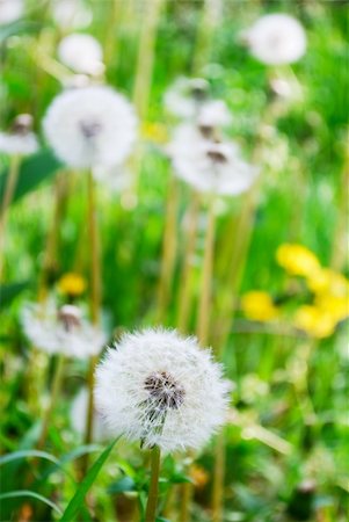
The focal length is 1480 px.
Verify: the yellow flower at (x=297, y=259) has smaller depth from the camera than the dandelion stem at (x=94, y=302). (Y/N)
N.
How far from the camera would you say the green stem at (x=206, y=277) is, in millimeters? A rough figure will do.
781 millimeters.
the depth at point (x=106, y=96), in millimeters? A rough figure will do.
764 millimeters.
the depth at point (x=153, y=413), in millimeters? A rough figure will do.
565 millimeters.
